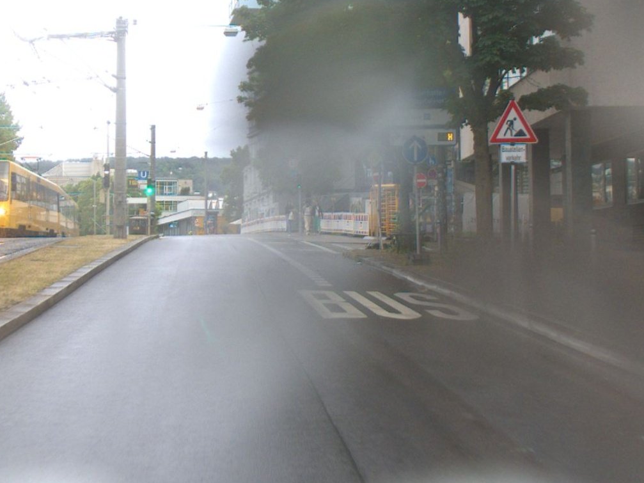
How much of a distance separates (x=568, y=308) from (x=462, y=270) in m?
6.31

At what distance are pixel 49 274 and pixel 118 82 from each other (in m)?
21.6

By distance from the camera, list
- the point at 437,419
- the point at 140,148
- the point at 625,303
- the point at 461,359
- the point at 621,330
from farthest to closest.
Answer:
the point at 140,148 > the point at 437,419 > the point at 625,303 > the point at 621,330 > the point at 461,359

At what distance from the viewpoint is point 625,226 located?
2881cm

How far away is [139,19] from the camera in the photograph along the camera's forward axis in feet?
123

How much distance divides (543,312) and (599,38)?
1211cm

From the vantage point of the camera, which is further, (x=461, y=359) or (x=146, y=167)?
(x=146, y=167)

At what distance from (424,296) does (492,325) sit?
3.45 meters

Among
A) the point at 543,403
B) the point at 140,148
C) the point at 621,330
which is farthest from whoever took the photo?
the point at 140,148

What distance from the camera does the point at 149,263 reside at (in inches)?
842

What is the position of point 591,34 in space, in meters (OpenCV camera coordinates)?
(5.86, -4.31, 23.06)

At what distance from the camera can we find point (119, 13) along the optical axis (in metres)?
36.6

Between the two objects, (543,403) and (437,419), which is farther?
(437,419)

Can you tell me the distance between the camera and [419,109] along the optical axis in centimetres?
2720

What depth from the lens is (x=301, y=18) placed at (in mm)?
19914

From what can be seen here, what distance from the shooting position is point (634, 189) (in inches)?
1128

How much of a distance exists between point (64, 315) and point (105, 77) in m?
26.5

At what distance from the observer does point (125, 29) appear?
37086 millimetres

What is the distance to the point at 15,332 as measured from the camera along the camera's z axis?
10.8 meters

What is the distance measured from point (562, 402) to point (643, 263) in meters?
13.4

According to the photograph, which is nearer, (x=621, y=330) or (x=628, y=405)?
(x=628, y=405)

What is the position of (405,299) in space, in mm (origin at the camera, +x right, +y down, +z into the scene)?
(1198, 792, 15230)

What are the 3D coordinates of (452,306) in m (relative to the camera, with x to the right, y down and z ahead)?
(1.75, 0.84, 14.27)
